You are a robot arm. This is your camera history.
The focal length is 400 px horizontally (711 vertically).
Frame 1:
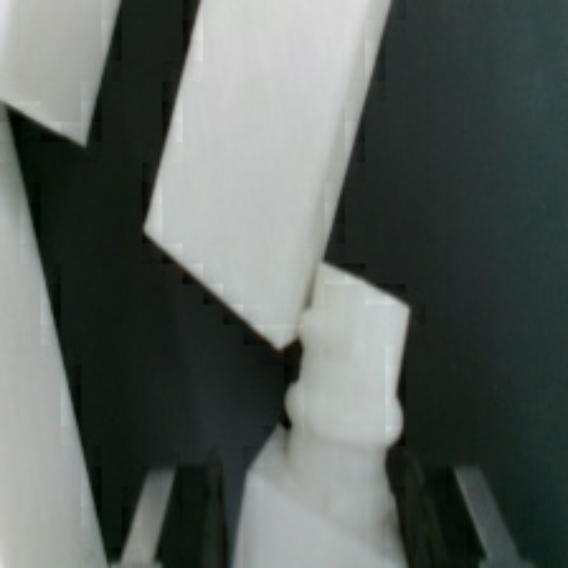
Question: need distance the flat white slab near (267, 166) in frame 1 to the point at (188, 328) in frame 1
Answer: 52 millimeters.

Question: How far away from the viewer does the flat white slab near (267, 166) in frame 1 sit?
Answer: 82 millimeters.

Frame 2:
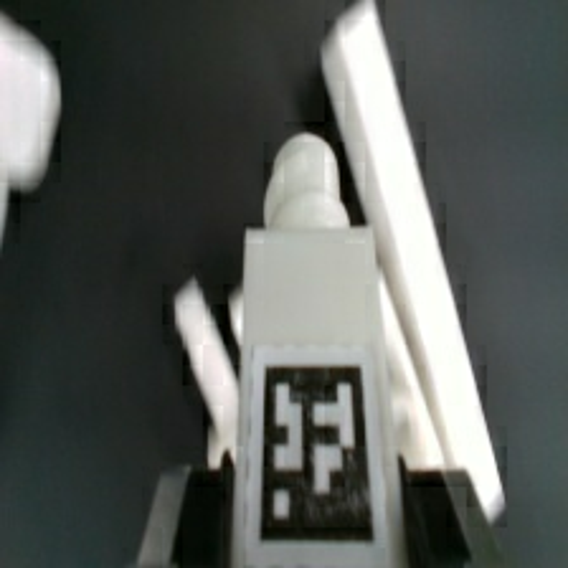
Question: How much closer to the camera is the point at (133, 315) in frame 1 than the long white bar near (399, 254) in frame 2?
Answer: 73 millimeters.

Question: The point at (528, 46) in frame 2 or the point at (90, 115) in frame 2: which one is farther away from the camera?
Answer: The point at (528, 46) in frame 2.

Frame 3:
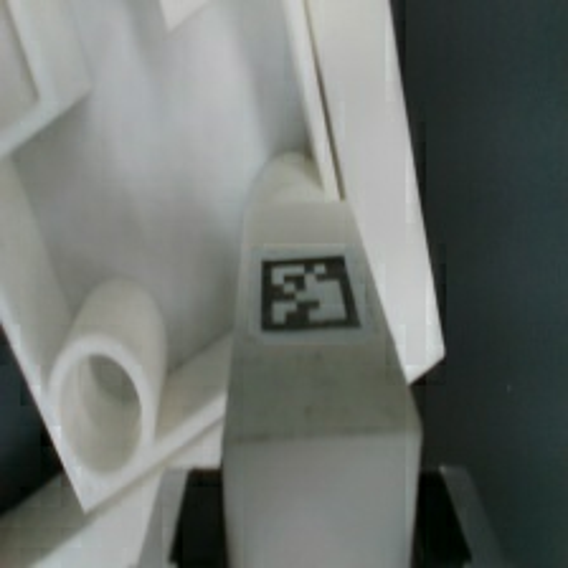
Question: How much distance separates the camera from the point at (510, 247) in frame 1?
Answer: 105 millimeters.

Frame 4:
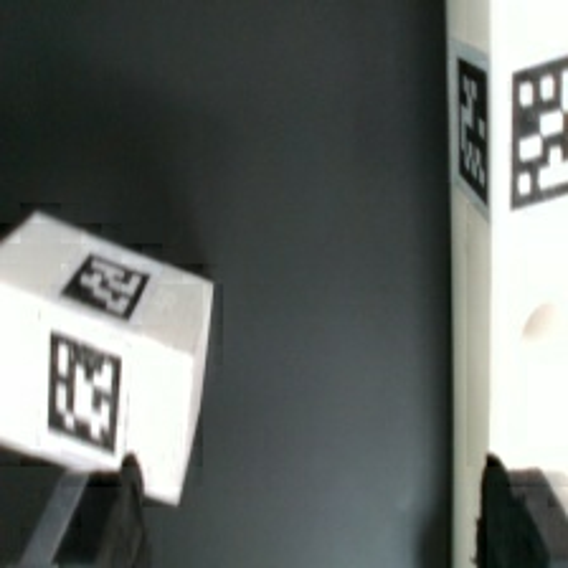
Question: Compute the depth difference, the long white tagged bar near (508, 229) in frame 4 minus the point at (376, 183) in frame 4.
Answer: -28 millimeters.

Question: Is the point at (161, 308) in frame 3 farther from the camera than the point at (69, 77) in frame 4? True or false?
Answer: True.

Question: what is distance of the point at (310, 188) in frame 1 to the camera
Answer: 80 millimeters.

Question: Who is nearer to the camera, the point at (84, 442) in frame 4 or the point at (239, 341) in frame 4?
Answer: The point at (84, 442) in frame 4.

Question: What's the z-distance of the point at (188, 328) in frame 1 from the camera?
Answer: 121 millimeters.

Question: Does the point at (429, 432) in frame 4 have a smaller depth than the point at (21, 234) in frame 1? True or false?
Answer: False.

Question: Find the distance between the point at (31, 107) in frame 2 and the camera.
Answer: 178 millimeters.

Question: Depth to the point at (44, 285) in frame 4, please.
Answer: 112 millimeters.

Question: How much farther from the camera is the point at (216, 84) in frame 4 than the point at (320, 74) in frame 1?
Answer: 46 millimeters.

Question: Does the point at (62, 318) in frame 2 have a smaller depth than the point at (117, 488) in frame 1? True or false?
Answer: False.

